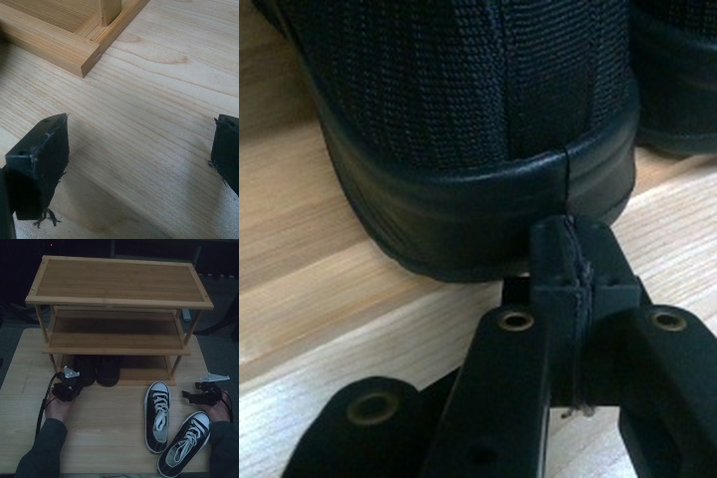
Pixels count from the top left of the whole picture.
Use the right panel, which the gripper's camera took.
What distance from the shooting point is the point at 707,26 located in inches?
4.18

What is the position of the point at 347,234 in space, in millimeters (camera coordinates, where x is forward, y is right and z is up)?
(139, -40, 2)

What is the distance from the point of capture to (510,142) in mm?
86

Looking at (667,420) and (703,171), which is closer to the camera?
(667,420)

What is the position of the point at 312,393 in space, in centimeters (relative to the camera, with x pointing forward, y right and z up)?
(12.3, -4.5, -4.2)

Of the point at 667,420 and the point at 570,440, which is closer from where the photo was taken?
the point at 667,420

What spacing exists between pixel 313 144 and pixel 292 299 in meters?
0.059

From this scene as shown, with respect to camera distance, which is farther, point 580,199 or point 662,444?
point 580,199

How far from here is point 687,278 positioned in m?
0.133

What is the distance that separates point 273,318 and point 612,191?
0.096m

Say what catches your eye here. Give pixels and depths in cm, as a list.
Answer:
- black knit shoe (473, 128): 8.3 cm

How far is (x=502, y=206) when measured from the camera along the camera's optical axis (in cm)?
9.4

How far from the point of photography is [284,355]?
12.5cm

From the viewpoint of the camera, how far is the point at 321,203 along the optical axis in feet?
0.475

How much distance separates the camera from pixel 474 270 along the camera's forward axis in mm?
93

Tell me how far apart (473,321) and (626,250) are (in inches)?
2.17

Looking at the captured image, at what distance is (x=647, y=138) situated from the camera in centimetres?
13.5
